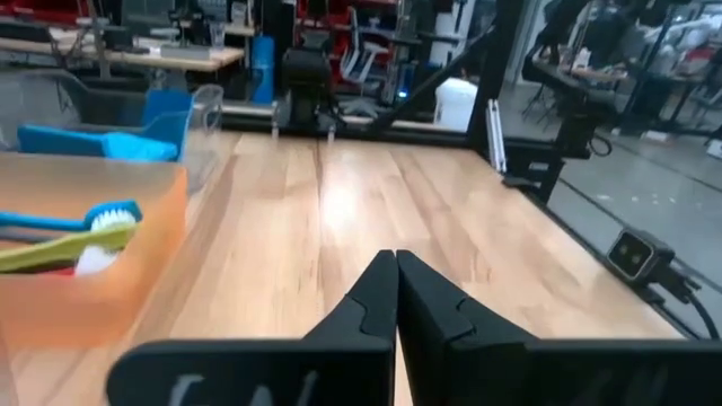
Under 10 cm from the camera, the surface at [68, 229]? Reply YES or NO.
NO
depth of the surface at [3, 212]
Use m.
It's roughly 0.343 m from the lens.
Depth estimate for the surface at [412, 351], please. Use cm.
The surface at [412, 351] sits about 8.2 cm away.
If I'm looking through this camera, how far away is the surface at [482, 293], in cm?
It's roughly 35.9 cm from the lens.
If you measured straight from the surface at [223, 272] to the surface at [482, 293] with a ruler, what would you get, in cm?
24.9 cm
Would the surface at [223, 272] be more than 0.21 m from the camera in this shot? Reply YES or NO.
YES
